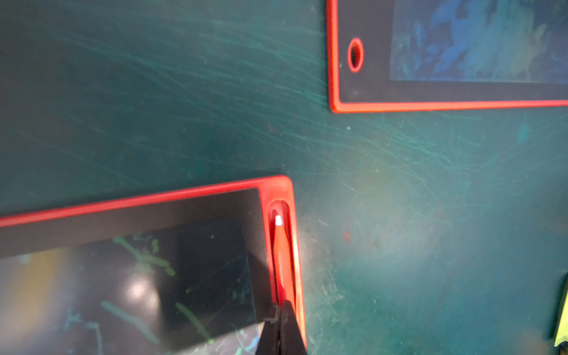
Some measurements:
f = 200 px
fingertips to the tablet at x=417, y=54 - 5.0 inches
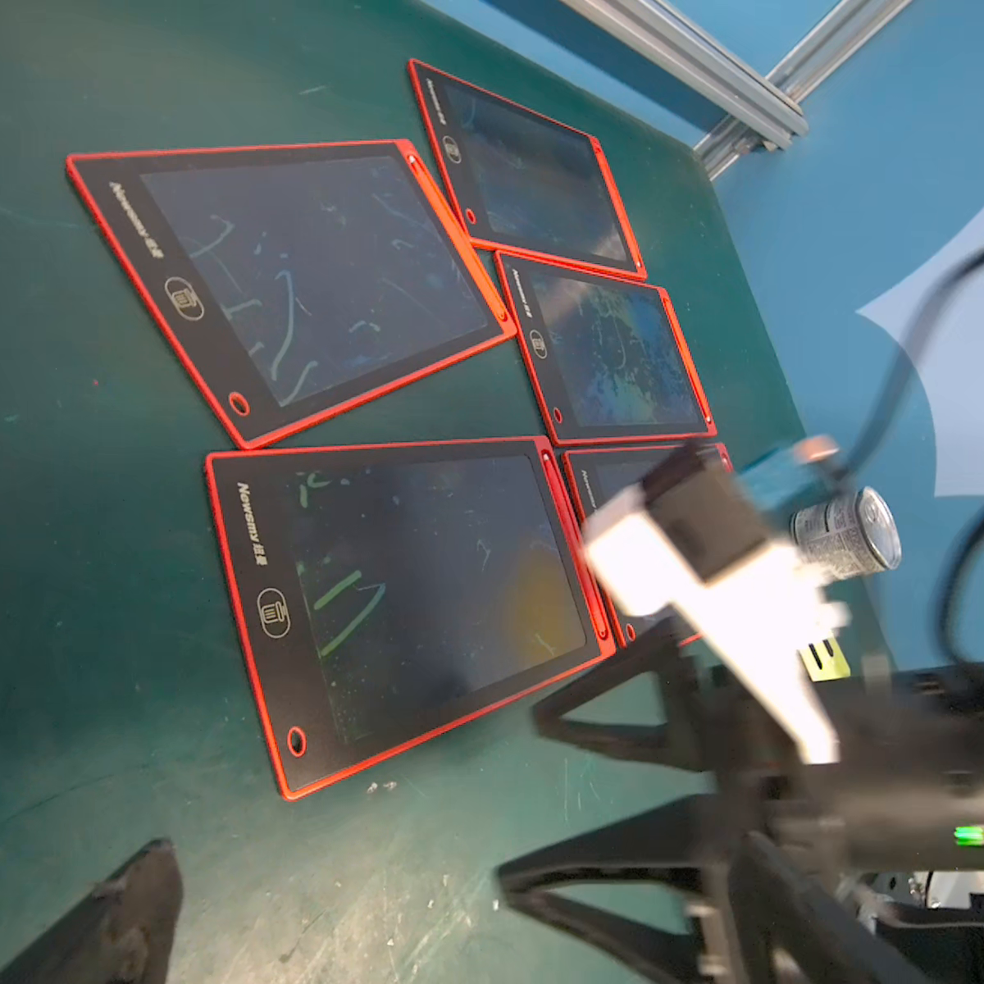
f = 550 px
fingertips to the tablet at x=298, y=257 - 11.3 inches
